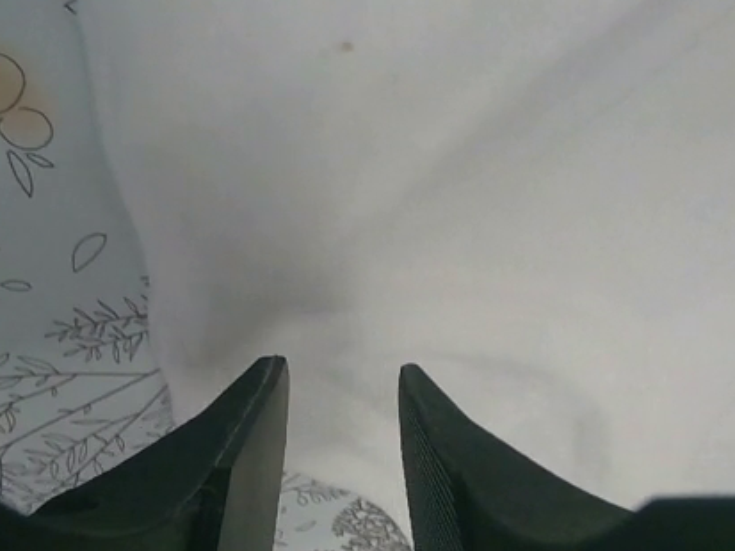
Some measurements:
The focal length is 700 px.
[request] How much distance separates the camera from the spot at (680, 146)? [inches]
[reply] Around 6.5in.
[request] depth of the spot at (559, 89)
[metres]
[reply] Estimated at 0.151m.
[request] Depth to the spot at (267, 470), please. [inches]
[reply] Depth: 4.5in.
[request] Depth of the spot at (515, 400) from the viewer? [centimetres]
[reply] About 20.4cm.
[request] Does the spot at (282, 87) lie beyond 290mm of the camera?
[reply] no
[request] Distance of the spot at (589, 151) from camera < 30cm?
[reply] yes
